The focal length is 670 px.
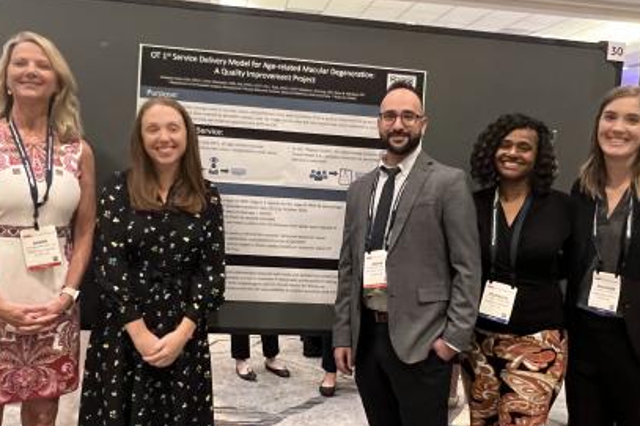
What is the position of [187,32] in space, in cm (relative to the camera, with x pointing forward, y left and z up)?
(217, 42, 58)

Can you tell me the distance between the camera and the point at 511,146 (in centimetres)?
196

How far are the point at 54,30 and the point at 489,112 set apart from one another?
144cm

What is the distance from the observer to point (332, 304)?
2300 mm

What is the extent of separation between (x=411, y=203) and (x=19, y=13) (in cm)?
133

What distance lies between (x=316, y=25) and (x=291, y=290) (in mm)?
887

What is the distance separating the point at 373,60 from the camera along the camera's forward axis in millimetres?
2250

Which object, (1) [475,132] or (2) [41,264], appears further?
(1) [475,132]

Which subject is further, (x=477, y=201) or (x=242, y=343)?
(x=242, y=343)

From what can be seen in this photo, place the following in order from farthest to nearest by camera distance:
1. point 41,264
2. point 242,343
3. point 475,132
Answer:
point 242,343
point 475,132
point 41,264

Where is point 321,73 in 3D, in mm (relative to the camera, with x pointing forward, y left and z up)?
(2229, -6, 466)

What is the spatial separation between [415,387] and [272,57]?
3.75 ft

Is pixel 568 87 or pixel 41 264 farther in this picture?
pixel 568 87

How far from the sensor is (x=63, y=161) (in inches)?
76.7

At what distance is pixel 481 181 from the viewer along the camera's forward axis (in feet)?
6.64

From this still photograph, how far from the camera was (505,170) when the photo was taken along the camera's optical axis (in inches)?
77.5

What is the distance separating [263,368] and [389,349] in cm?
257

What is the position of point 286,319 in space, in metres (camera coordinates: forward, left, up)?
(2.28, 0.11, -0.36)

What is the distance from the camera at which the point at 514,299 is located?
1930mm

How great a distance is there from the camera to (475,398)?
2.02m

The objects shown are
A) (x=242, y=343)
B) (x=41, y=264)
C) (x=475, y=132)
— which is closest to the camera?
(x=41, y=264)

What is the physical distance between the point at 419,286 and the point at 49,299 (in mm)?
1052

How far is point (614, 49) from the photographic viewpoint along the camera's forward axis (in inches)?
91.1
